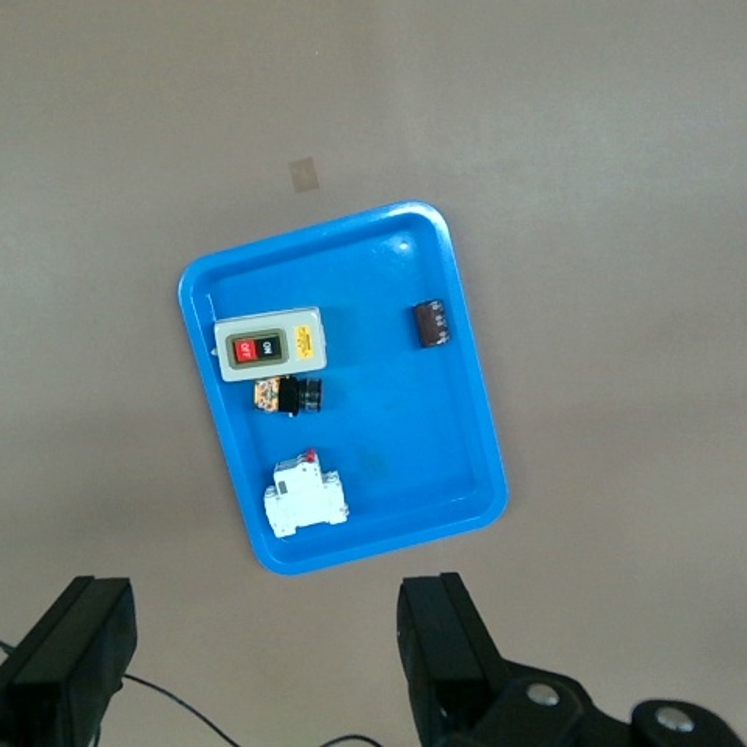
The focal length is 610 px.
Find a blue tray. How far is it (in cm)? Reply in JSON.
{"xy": [402, 427], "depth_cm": 62.4}
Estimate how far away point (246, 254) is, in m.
0.579
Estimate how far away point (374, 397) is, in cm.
61.9
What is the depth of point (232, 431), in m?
0.594
